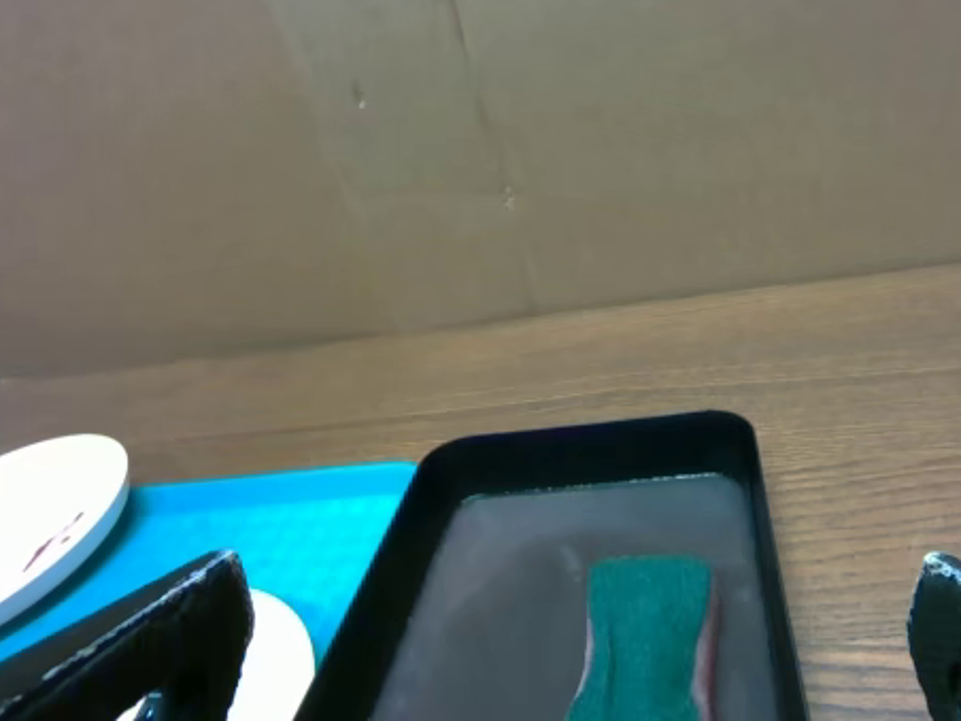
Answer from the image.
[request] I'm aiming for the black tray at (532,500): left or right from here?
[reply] left
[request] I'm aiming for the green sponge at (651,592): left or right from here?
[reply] right
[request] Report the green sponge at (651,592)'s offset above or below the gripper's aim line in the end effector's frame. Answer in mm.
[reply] down by 145
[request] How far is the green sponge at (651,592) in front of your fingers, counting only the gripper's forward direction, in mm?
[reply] 145
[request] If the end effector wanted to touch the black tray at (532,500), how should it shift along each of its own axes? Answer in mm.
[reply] left by 27, down by 184, forward by 255
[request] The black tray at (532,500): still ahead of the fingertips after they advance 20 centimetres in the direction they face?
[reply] Yes
